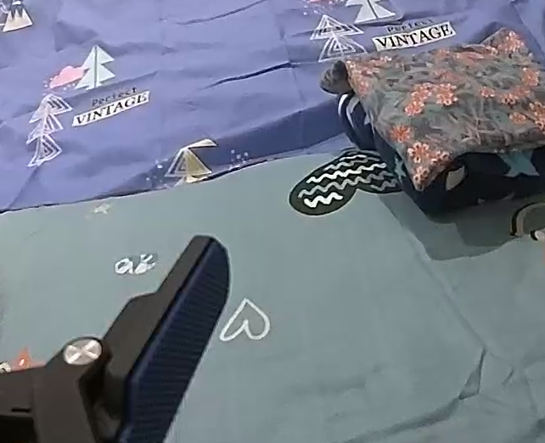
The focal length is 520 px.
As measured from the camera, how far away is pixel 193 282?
0.349 ft

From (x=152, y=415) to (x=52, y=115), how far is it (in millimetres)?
1019

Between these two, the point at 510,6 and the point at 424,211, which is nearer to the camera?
the point at 424,211

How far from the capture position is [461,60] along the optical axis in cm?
60.1

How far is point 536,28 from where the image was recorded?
3.041 feet

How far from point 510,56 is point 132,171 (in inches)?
23.31

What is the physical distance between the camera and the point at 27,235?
0.670 metres

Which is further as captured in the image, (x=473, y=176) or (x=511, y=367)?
(x=473, y=176)

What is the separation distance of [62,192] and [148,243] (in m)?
0.351

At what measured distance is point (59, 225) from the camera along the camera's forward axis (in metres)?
0.659

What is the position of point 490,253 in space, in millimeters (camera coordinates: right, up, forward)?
(192, -33, 441)

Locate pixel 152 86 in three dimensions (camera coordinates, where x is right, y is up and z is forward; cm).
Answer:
(-23.5, 24.3, 95.7)

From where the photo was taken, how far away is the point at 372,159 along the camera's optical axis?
621 millimetres

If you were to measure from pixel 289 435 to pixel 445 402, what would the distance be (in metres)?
0.106

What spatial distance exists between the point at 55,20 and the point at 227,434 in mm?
1086

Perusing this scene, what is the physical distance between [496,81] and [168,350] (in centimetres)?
55.3

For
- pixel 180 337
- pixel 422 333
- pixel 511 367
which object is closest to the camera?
pixel 180 337

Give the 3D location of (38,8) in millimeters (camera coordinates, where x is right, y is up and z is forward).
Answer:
(-600, 473, 1117)

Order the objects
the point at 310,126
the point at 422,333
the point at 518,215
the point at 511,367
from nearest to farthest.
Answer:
1. the point at 511,367
2. the point at 422,333
3. the point at 518,215
4. the point at 310,126

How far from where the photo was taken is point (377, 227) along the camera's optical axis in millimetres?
506

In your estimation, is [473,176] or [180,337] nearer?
[180,337]

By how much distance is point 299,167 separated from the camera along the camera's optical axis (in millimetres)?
643

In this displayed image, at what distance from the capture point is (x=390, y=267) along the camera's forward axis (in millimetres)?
456
